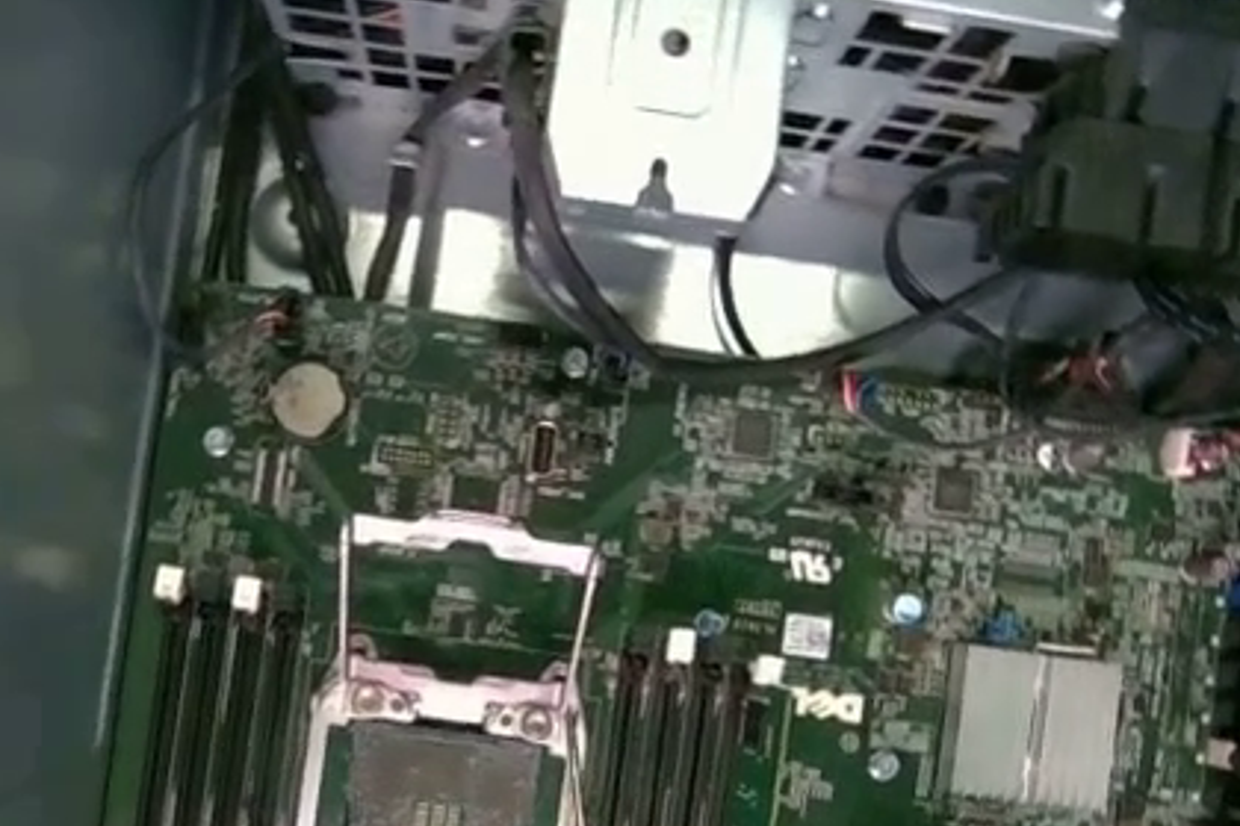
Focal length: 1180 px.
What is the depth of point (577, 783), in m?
0.32
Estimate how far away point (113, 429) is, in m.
0.29
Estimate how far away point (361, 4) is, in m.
0.28
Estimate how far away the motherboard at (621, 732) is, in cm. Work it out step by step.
True size ~ 30.1 cm
Edges: (120, 705), (1202, 765)
Apparent size = sqrt((1202 - 120)**2 + (765 - 705)**2) = 1084 px
Depth = focal length * true size / apparent size = 1180 * 30.1 / 1084 = 32.8 cm
